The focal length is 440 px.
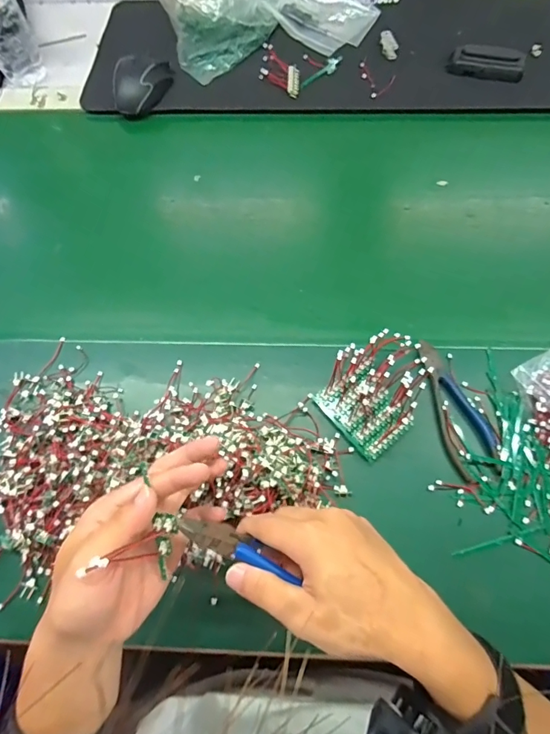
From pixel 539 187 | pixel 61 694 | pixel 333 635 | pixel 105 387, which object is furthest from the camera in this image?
pixel 539 187

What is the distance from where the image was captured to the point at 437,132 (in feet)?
2.04

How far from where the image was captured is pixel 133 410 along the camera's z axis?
1.548ft

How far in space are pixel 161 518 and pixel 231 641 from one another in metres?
0.18

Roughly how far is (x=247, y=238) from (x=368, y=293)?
22.1cm

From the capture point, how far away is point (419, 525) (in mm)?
419

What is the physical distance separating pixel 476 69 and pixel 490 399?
537 mm

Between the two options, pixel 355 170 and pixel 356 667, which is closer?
pixel 356 667

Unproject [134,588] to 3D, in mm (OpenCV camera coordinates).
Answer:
(-93, 147, 291)

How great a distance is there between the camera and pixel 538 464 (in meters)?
0.43

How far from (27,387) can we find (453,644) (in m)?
0.46

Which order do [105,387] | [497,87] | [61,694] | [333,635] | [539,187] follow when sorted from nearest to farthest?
[333,635]
[61,694]
[105,387]
[539,187]
[497,87]

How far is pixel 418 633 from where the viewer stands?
9.97 inches

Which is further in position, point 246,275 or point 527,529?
point 246,275

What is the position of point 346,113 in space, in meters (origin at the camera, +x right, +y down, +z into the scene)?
(0.105, -0.374, 0.647)

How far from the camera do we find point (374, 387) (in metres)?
0.44

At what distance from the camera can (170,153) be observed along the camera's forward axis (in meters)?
0.70

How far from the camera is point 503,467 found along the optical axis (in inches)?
16.74

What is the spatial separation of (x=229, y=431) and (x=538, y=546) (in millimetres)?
304

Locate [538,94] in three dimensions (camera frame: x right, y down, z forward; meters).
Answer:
(0.393, -0.406, 0.652)

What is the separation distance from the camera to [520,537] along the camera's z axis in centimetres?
40.5

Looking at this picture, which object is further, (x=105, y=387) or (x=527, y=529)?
(x=105, y=387)

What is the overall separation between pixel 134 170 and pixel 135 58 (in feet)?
0.51
